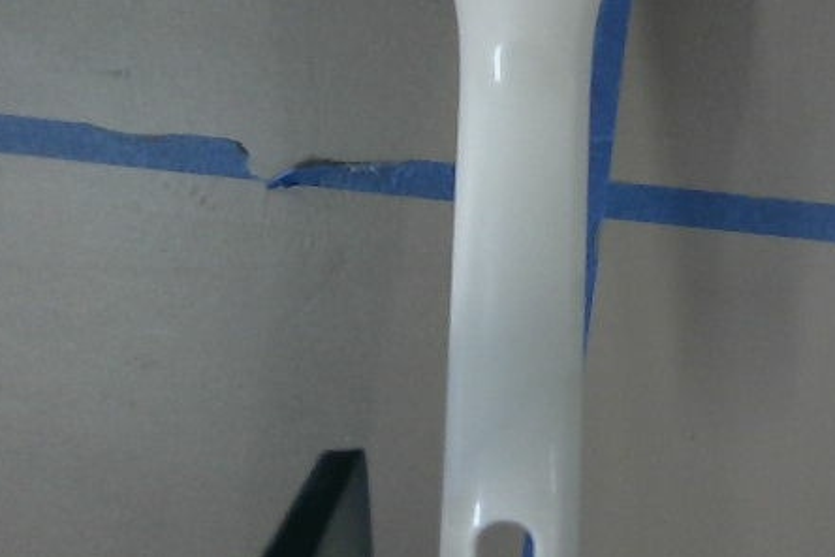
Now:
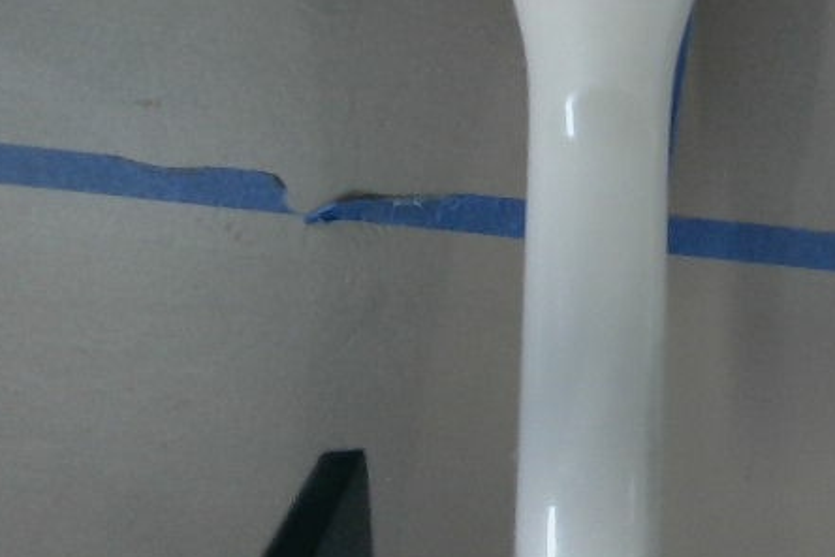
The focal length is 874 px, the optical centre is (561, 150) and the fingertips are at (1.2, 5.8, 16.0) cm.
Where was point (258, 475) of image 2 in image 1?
[224, 434]
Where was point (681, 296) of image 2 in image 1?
[625, 260]
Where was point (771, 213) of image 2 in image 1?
[712, 180]
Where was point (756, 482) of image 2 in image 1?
[702, 442]
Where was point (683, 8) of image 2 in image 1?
out of view
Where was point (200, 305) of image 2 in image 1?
[167, 268]
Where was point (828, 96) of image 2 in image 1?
[763, 68]
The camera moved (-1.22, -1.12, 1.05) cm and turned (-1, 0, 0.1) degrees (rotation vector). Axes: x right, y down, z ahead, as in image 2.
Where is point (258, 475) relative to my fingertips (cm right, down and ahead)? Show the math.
In image 1: (224, 434)
Lens distortion: small
Corrected for the turn = (224, 434) rotated by (1, 0, -0.1) degrees = (226, 418)
Disparity in y = 418 − 475 = -57 px
Pixels from centre = 418 − 150 = 268 px
Depth = (focal length × move down − pixels from centre × move ahead) / disparity = (874 × (-1.12) − 268 × 1.05) / (-57) = (-978.88 − 281.4) / (-57) = -1260.28 / (-57) = 22.1 cm
Right of the camera = (x − centre x) × depth / focal length = (258 − 561) × 22.1 / 874 = -7.7 cm
Down from the camera = (y − centre y) × depth / focal length = (475 − 150) × 22.1 / 874 = 8.2 cm
Offset = (right, down, depth) − fingertips = (-7.7, 8.2, 22.1) − (1.2, 5.8, 16.0) = (-8.9, 2.4, 6.1) cm
Between the fingers? no
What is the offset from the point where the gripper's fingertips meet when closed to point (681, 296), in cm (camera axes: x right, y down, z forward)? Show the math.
In image 1: (625, 260)
Lens distortion: small
Corrected for the turn = (625, 260) rotated by (1, 0, -0.1) degrees = (625, 244)
Disparity in x = 625 − 681 = -56 px
Pixels from centre = 625 − 561 = 64 px
Depth = (focal length × move right − pixels from centre × move ahead) / disparity = (874 × (-1.22) − 64 × 1.05) / (-56) = (-1066.28 − 67.2) / (-56) = -1133.48 / (-56) = 20.2 cm
Right of the camera = (x − centre x) × depth / focal length = (681 − 561) × 20.2 / 874 = 2.8 cm
Down from the camera = (y − centre y) × depth / focal length = (296 − 150) × 20.2 / 874 = 3.4 cm
Offset = (right, down, depth) − fingertips = (2.8, 3.4, 20.2) − (1.2, 5.8, 16.0) = (1.6, -2.4, 4.2) cm
Between the fingers? no
